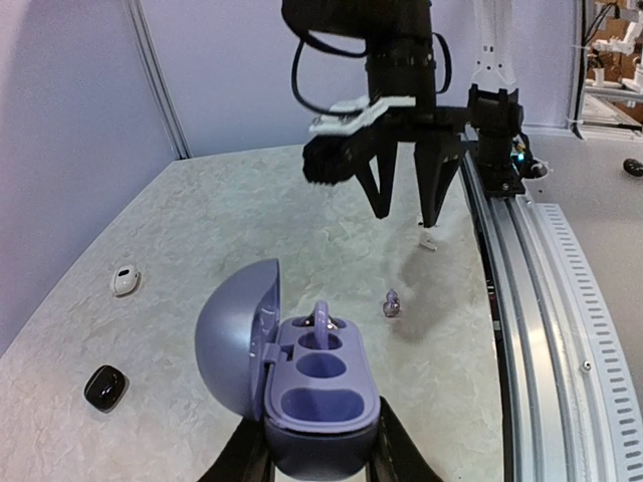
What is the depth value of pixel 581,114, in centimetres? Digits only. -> 59.3
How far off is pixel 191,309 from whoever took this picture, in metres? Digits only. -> 0.407
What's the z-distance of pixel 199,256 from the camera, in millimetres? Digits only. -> 493
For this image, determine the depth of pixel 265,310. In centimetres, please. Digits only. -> 8.4
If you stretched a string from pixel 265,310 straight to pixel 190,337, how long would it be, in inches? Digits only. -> 13.1
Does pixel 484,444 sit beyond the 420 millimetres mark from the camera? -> no
